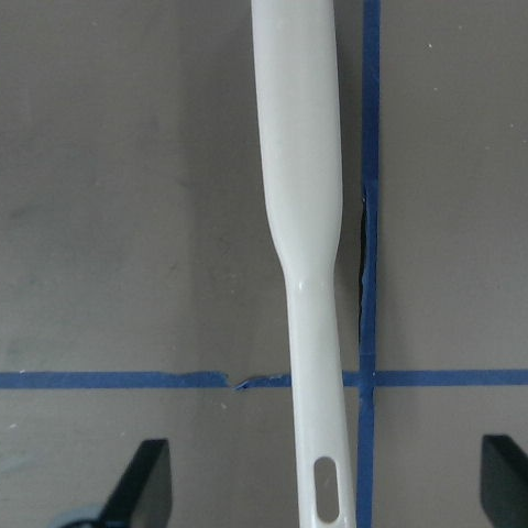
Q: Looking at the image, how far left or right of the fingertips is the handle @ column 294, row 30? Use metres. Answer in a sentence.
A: The lateral shift required before the jaws line up with the handle @ column 294, row 30 is 0.008 m left.
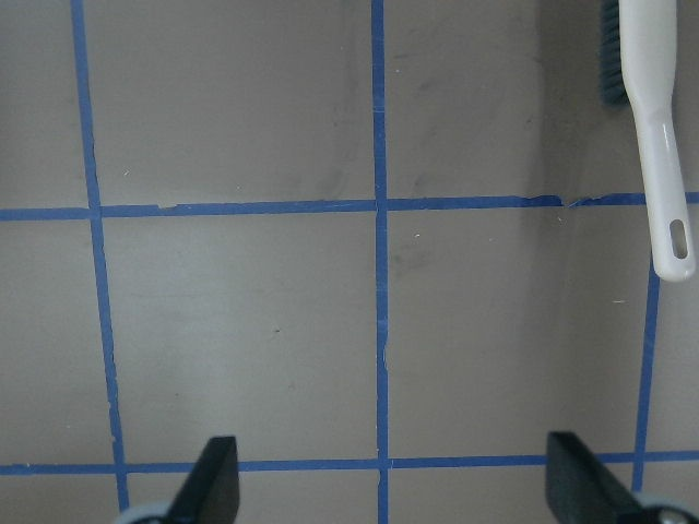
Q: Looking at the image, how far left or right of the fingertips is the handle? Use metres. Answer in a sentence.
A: The lateral shift required before the jaws line up with the handle is 0.211 m right.
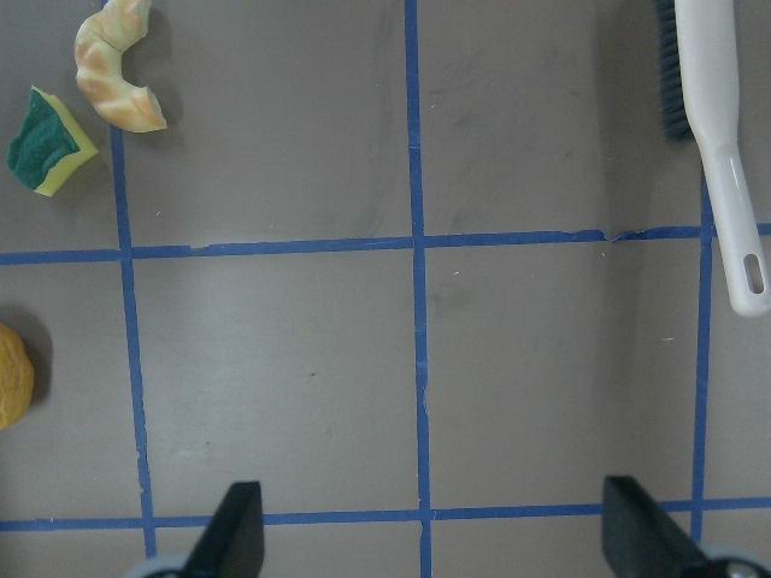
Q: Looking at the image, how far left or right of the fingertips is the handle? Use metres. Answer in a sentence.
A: The lateral shift required before the jaws line up with the handle is 0.231 m right.
